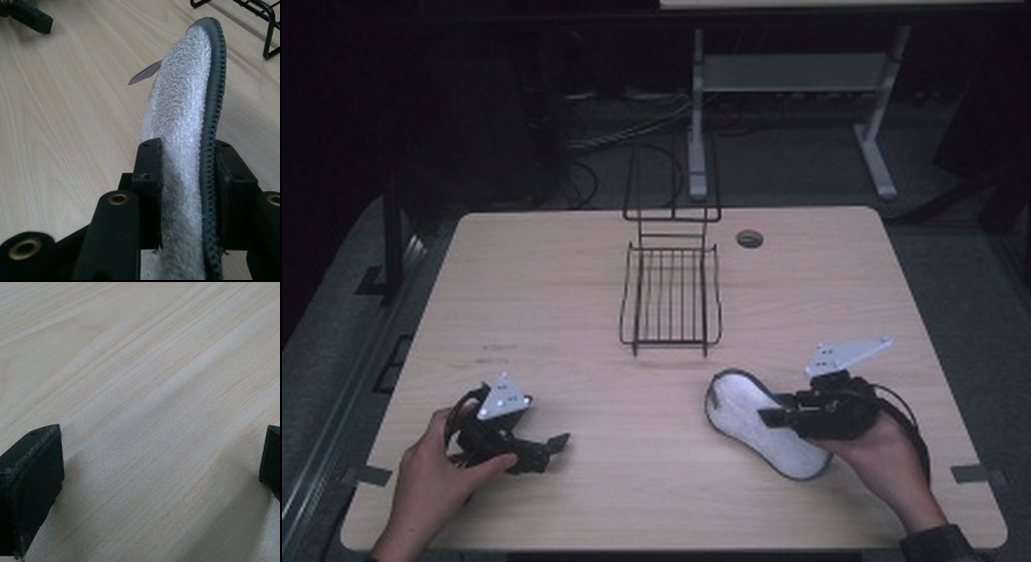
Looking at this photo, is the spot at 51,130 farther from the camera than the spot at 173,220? yes
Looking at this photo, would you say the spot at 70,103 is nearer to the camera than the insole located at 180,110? no
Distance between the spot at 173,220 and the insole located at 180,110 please Looks like 41 mm.
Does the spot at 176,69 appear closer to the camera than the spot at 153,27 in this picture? yes
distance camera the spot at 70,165 Depth: 202 mm.
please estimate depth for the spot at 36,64 Close to 280 mm.
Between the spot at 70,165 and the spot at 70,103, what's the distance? About 64 mm apart.
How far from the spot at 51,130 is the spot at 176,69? ~146 mm
